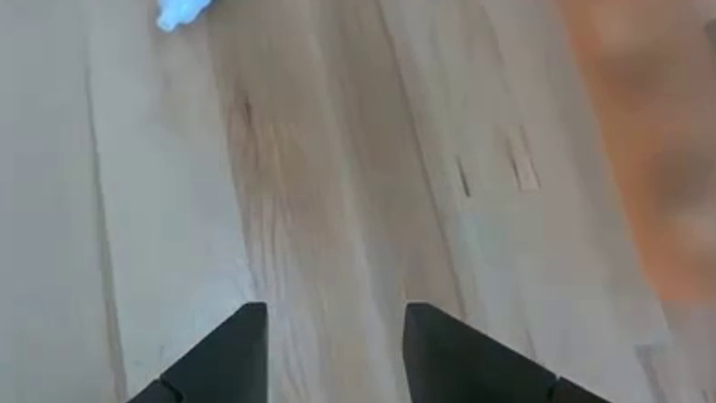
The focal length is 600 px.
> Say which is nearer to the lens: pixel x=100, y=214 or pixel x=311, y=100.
pixel x=100, y=214
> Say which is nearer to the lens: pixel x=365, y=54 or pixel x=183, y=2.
pixel x=183, y=2
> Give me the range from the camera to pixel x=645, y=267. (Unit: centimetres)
26.8
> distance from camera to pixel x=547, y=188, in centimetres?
26.3
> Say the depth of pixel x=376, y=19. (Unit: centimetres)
25.4
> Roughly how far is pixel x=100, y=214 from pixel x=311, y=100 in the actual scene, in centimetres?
9.0
